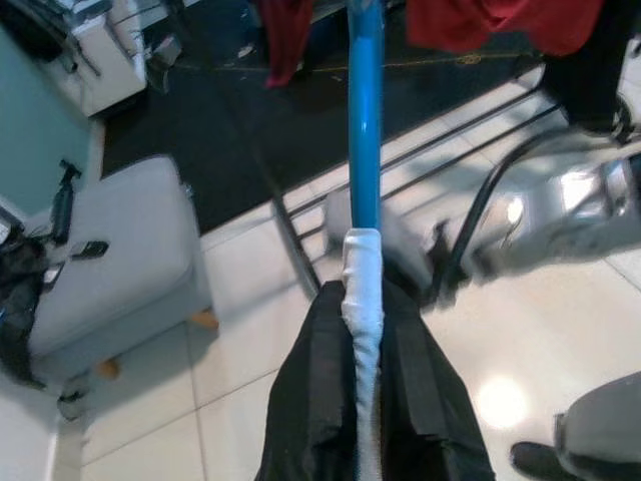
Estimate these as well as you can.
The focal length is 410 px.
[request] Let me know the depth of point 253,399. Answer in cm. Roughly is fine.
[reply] About 102 centimeters from the camera.
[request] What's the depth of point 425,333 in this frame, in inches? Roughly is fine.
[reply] Approximately 3 inches.
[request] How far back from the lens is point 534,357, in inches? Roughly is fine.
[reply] Depth: 37 inches.
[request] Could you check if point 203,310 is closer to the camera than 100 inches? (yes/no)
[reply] yes
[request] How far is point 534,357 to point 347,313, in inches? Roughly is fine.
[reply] They're about 40 inches apart.
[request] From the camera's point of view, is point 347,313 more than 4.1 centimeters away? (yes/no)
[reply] yes
